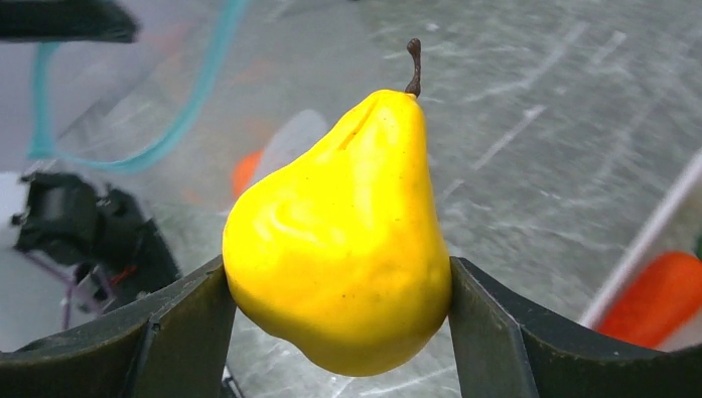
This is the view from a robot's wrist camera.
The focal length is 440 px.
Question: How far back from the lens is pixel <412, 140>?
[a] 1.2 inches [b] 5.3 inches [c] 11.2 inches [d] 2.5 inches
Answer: [b] 5.3 inches

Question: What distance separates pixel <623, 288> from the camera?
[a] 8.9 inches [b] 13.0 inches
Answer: [b] 13.0 inches

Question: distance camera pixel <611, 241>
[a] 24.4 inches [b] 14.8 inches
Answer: [b] 14.8 inches

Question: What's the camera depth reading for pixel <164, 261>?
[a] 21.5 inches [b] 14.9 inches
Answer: [a] 21.5 inches

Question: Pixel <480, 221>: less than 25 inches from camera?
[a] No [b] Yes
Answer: [b] Yes

